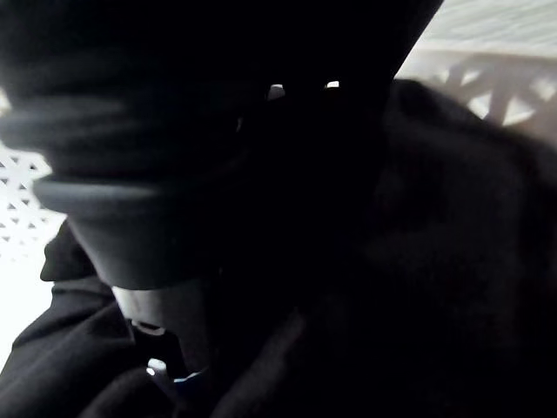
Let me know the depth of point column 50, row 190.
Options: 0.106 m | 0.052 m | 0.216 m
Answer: 0.052 m
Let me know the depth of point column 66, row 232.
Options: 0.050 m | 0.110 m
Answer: 0.110 m
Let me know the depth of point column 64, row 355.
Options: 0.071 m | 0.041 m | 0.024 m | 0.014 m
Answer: 0.071 m
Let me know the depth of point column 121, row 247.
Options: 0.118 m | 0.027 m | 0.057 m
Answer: 0.057 m
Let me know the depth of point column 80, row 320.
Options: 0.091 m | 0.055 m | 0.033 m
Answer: 0.091 m
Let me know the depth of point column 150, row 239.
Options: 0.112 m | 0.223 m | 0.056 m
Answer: 0.056 m
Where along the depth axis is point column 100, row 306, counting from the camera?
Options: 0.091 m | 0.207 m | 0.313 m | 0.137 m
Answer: 0.091 m
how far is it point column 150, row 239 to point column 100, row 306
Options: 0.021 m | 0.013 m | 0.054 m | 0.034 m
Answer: 0.054 m
